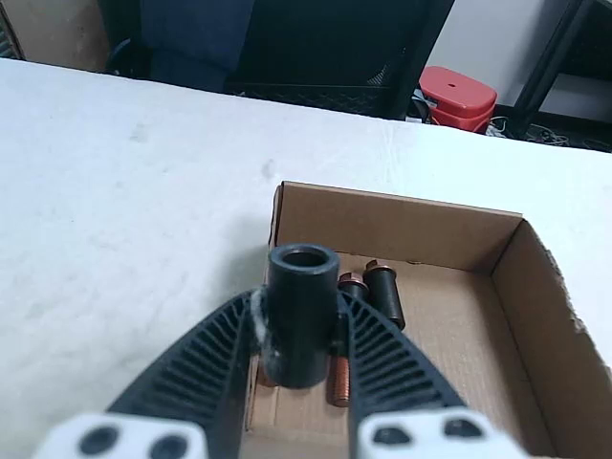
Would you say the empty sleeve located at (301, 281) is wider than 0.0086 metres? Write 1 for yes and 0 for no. 1
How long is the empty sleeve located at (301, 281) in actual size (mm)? approximately 41 millimetres
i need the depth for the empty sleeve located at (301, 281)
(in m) approximately 0.11 metres
